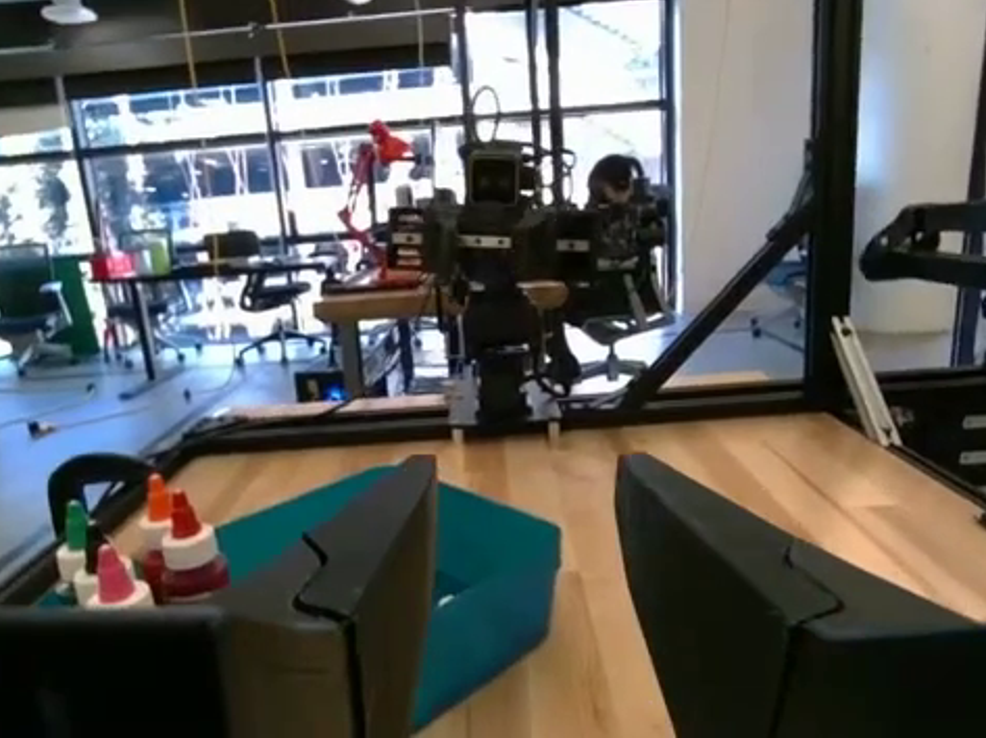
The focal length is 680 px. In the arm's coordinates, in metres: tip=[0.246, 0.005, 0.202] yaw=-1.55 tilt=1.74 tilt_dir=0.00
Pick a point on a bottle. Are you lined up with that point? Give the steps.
Bottle: pixel (194, 561)
Going straight down, the gripper lands: below the image
Error right in the image ≈ -0.165 m
Error up in the image ≈ 0.226 m
Image right, in the arm's axes = (cos(yaw), sin(yaw)) = (cos(-1.55), sin(-1.55)) = (0.021, -1.000)
Image up, in the arm's axes = (-sin(yaw), cos(yaw)) = (1.000, 0.021)
Move = error right × image right + error up × image up = -0.165 × (0.021, -1.000) + 0.226 × (1.000, 0.021) = (0.223, 0.170) m
New position = tip + move = (0.246, 0.005) + (0.223, 0.170) = (0.469, 0.175) m
Length of the move = √(0.223² + 0.170²) = 0.280 m
Lined up (within 0.02 m)? 0.280 ≥ 0.02, so no
